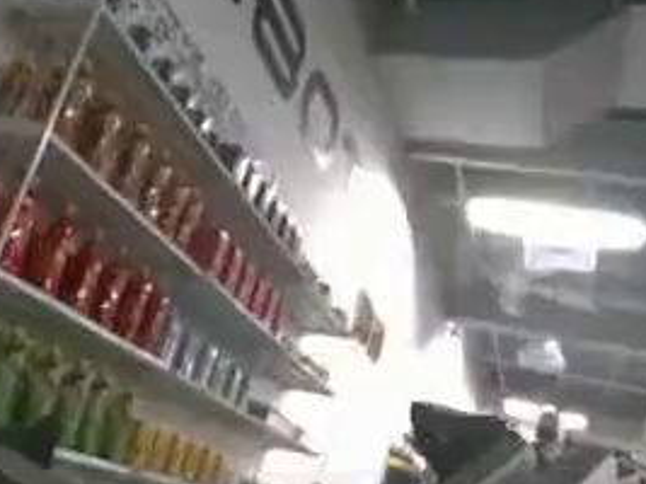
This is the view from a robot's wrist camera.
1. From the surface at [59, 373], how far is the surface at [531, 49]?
My estimate is 3696 mm.
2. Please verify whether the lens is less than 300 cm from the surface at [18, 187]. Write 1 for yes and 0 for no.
1
